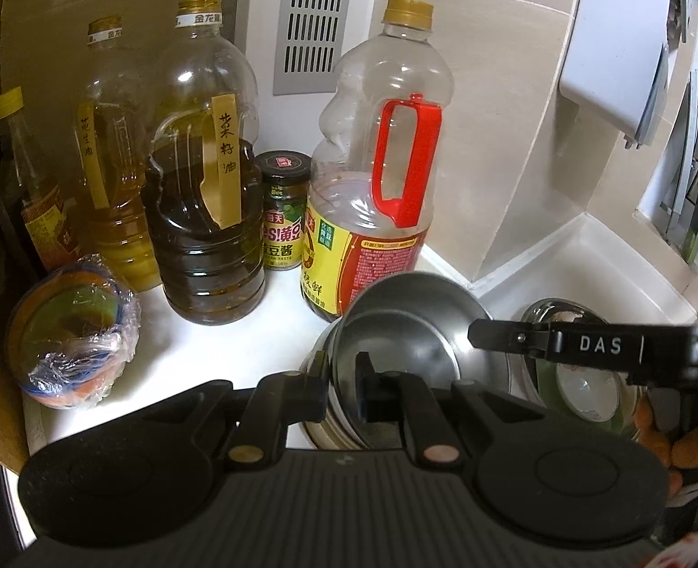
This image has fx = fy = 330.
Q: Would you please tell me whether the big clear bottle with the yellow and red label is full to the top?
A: No, the upper part of that bottle is empty.
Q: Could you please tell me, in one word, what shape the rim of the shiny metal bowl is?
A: Round
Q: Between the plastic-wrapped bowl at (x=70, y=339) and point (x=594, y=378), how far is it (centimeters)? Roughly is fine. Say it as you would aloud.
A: fifty-three centimetres
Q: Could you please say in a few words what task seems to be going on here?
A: Handling metal bowls with a gripper
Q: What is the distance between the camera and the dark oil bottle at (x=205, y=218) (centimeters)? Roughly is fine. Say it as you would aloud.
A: twenty-four centimetres
